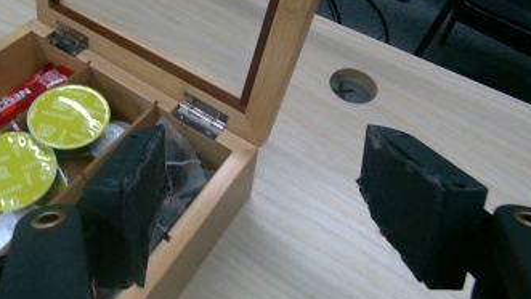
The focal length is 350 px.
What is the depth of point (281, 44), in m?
0.20
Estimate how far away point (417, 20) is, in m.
1.44
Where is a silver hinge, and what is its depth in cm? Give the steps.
Position in the image: (193, 113)
Opposite edges: (194, 127), (207, 105)
Span in pixels = √((207 - 194)² + (127 - 105)²) = 26 px
Actual span ≈ 1.8 cm
Depth = focal length × actual span / span in pixels = 350 × 1.8 / 26 = 24.2 cm
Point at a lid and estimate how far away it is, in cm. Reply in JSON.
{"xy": [8, 172], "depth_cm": 21.9}
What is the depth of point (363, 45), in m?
0.40
